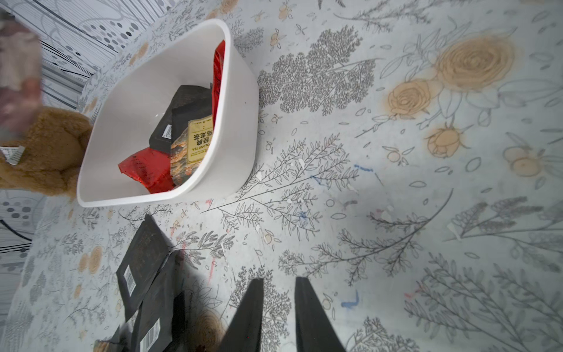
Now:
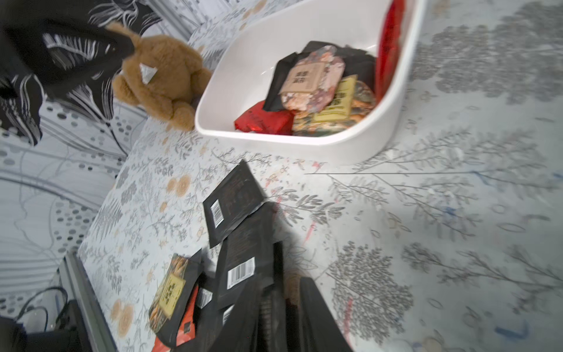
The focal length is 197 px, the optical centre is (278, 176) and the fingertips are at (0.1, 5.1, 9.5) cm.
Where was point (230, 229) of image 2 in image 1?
[143, 293]
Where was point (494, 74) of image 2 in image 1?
[312, 92]
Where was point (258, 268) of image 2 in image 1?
[162, 329]
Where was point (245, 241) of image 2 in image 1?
[153, 303]
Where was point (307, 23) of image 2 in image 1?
[171, 69]
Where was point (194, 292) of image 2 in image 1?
out of view
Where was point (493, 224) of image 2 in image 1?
[328, 217]
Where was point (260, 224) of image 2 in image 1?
[165, 279]
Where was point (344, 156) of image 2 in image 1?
[221, 189]
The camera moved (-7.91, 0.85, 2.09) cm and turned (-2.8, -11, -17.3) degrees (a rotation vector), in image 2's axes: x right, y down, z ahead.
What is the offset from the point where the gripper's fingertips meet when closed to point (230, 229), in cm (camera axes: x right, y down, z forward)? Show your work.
In image 1: (143, 293)
Lens distortion: small
Corrected for the turn = (143, 293) rotated by (2.8, 11, 17.3) degrees = (172, 235)
Shift in x = 172 - 230 = -58 px
Pixels from centre = 172 - 278 = -106 px
Depth = (focal length * move right - pixels from centre * move ahead) / shift = (197 * (-7.91) - (-106) * 2.09) / (-58) = (-1558.27 - (-221.54)) / (-58) = -1336.73 / (-58) = 23.0 cm
Right of the camera ≈ -5.7 cm
Down from the camera ≈ 5.8 cm
Offset = (right, down, depth) - fingertips = (-5.7, 5.8, 23.0) - (0.1, 5.1, 9.5) = (-5.8, 0.7, 13.5) cm
Between the fingers? no
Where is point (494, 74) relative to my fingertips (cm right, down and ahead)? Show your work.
In image 1: (312, 92)
Lens distortion: small
Corrected for the turn = (312, 92) rotated by (2.8, 11, 17.3) degrees = (381, 96)
Shift in x = 381 - 494 = -113 px
Pixels from centre = 381 - 278 = 103 px
Depth = (focal length * move right - pixels from centre * move ahead) / shift = (197 * (-7.91) - 103 * 2.09) / (-113) = (-1558.27 - 215.27) / (-113) = -1773.54 / (-113) = 15.7 cm
Right of the camera ≈ 17.2 cm
Down from the camera ≈ -7.6 cm
Offset = (right, down, depth) - fingertips = (17.2, -7.6, 15.7) - (0.1, 5.1, 9.5) = (17.1, -12.7, 6.2) cm
Between the fingers? no
